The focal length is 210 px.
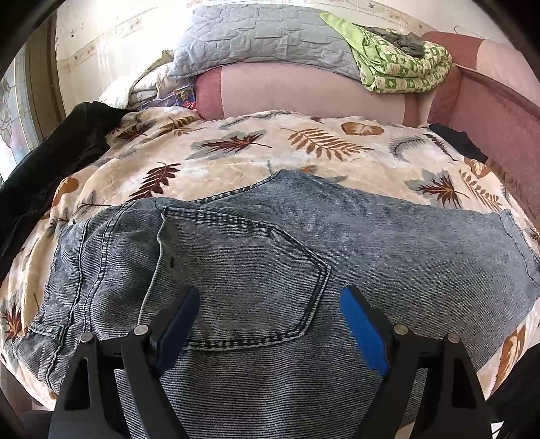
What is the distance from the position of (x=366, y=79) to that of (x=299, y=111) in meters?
0.24

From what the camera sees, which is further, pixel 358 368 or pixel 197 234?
pixel 197 234

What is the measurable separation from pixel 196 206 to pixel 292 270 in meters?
0.10

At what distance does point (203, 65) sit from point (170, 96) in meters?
0.15

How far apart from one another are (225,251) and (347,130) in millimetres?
420

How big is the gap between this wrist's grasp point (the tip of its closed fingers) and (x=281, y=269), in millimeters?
17

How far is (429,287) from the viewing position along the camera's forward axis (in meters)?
0.12

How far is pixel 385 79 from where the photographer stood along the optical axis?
40.5cm

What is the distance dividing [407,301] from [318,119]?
0.50 m

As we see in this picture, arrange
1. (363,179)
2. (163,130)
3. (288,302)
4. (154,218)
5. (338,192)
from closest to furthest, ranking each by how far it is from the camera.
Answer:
(288,302)
(154,218)
(338,192)
(363,179)
(163,130)

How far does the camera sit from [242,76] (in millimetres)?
483

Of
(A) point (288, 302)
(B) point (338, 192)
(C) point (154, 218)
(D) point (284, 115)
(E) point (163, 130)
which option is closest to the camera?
(A) point (288, 302)

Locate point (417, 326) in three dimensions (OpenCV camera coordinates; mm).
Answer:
(101, 64, 102)

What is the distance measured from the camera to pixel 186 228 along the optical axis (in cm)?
15.0

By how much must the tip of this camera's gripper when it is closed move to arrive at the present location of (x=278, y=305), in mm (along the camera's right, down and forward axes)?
(7, 11, -7)

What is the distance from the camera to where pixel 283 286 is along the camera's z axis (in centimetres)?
13.4

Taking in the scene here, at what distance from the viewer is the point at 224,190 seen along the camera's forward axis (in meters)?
0.24

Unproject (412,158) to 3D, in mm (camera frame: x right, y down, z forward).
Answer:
(287, -146, 323)

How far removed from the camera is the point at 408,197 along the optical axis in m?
0.23

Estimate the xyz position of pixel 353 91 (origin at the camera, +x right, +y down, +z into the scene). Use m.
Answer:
(0.260, -0.431, 0.487)

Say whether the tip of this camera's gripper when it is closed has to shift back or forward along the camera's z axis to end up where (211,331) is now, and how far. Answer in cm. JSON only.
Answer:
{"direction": "back", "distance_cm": 2.6}

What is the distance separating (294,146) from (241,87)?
1.129ft

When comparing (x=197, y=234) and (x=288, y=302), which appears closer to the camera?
(x=288, y=302)

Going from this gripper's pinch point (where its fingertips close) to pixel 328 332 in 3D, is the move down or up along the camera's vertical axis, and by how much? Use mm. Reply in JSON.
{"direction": "down", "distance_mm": 25}

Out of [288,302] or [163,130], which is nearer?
[288,302]

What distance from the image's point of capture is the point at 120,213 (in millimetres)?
144

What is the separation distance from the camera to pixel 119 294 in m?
0.10
